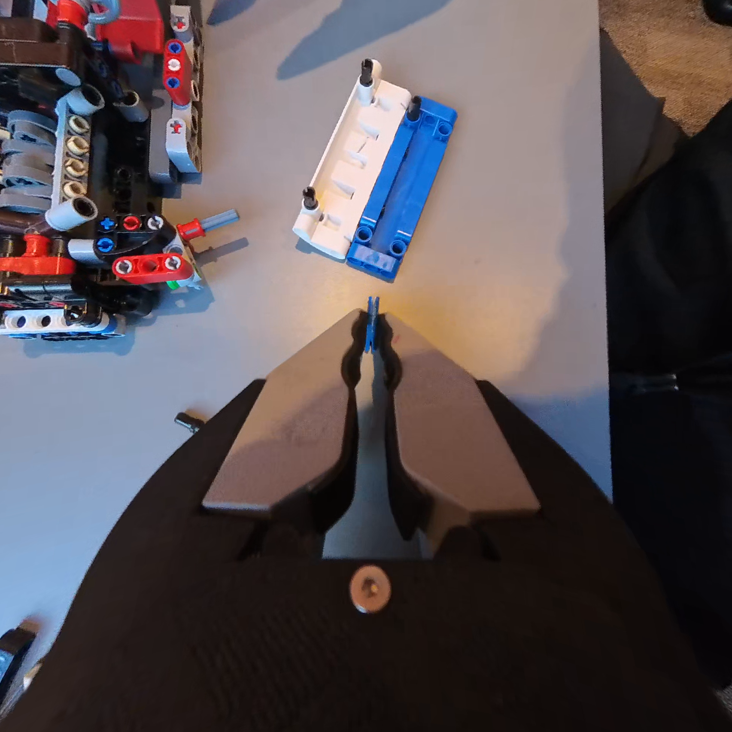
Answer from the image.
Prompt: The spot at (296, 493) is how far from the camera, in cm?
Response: 6.9 cm

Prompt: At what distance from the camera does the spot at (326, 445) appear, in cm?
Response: 7.8 cm

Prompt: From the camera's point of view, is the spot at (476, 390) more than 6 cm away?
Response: yes

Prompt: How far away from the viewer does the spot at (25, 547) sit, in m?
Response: 0.136 m

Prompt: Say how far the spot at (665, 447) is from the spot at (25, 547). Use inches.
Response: 10.6 in

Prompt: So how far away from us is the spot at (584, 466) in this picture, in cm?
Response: 15.6 cm

